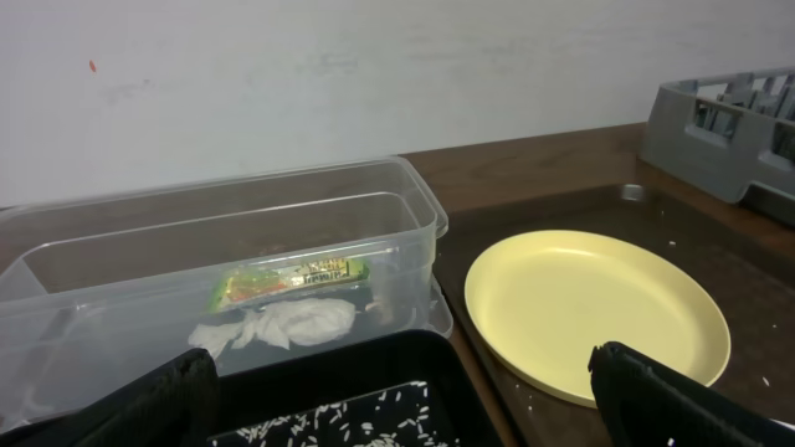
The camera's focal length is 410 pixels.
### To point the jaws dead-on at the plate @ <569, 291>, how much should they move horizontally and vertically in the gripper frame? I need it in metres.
0.144 m right / 0.130 m down

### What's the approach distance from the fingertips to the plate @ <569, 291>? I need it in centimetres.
around 21.2 cm

